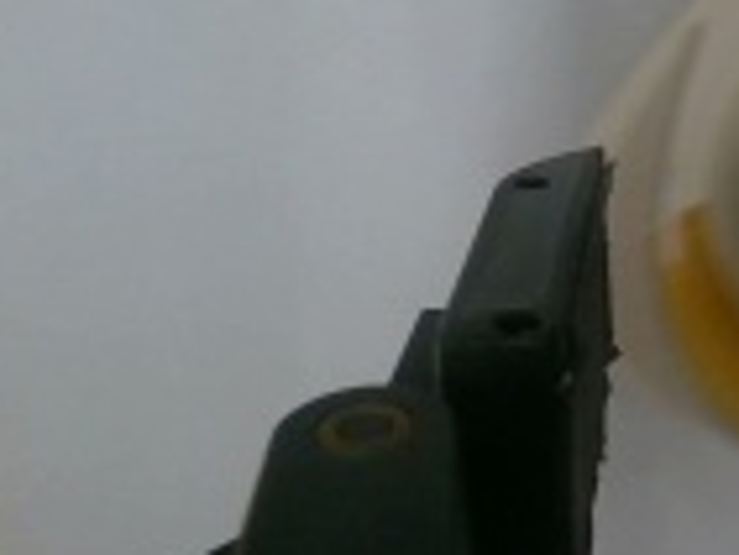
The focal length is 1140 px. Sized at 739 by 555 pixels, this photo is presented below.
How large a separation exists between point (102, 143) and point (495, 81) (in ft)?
0.185

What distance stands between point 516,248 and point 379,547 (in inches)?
1.21

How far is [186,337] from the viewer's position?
18.3 centimetres

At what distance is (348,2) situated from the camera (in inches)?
6.62

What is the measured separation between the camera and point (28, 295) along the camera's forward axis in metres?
0.181

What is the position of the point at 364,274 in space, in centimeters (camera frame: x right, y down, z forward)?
(0.0, -0.1, 18.0)

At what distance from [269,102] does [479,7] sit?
0.033 meters

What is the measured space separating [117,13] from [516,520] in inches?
4.53

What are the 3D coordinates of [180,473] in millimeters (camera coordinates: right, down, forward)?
(-27, 30, 189)

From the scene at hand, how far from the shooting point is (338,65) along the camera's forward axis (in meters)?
0.171

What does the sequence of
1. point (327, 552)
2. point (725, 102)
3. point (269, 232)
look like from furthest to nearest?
point (269, 232) → point (725, 102) → point (327, 552)

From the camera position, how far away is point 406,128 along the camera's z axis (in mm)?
173

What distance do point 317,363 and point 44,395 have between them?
0.039 metres

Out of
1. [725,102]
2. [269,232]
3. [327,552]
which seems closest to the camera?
[327,552]

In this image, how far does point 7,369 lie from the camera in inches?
7.27

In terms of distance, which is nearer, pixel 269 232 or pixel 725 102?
pixel 725 102

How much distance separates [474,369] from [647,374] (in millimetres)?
115

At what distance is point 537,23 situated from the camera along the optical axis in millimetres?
168

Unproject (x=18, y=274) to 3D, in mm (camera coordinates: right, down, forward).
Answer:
(-48, -1, 180)

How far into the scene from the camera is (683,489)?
0.190 metres

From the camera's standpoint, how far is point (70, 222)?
178 millimetres

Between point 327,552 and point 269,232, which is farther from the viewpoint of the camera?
point 269,232
